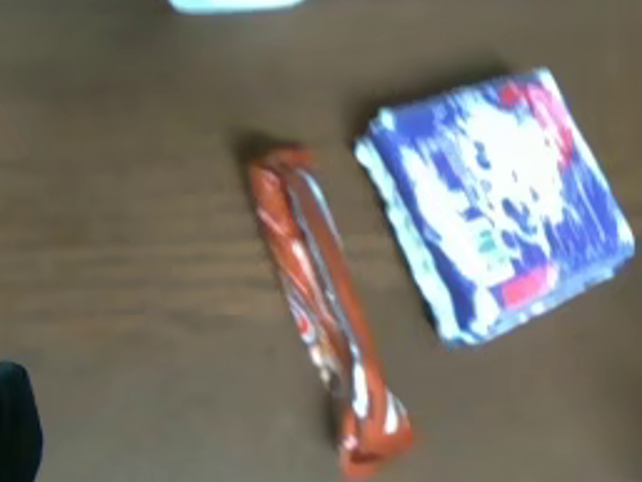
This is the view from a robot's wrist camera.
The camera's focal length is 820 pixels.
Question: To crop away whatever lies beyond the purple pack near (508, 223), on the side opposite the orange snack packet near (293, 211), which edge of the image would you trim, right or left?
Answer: right

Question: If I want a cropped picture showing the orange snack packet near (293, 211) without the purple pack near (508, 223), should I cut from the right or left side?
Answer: right

